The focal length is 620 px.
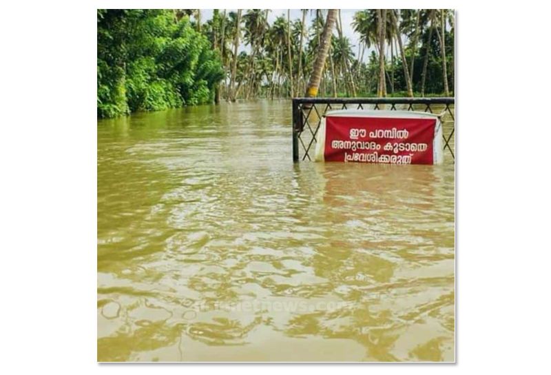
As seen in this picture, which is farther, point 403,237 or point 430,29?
point 430,29

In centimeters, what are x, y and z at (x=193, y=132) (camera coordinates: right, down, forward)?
(-192, -131, 1458)

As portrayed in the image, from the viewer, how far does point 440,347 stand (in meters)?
3.12

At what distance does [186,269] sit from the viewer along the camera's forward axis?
3.95 m

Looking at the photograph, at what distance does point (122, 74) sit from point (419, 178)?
9.06 metres

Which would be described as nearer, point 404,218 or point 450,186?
point 404,218

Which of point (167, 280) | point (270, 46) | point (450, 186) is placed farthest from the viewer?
point (270, 46)

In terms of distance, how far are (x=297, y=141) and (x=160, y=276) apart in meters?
5.31

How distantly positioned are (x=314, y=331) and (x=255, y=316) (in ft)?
1.15

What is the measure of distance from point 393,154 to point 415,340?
490cm

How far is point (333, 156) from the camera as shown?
27.2ft

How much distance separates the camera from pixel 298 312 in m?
3.34

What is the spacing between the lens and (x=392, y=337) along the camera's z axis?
310cm

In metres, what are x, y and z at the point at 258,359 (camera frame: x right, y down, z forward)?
(-0.08, 0.83, 2.97)

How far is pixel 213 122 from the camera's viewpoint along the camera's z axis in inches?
717

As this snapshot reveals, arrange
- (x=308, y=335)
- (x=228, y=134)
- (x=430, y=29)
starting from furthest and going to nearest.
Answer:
1. (x=228, y=134)
2. (x=430, y=29)
3. (x=308, y=335)

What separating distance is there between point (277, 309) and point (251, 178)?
4.23 m

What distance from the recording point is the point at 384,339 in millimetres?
3084

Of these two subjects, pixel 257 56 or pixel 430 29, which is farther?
pixel 257 56

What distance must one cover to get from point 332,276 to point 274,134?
10.6 m

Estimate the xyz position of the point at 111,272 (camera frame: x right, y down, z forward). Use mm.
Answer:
(-1039, 540, 3926)

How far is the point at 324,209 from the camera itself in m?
5.68

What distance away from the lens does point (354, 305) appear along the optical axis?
340 centimetres
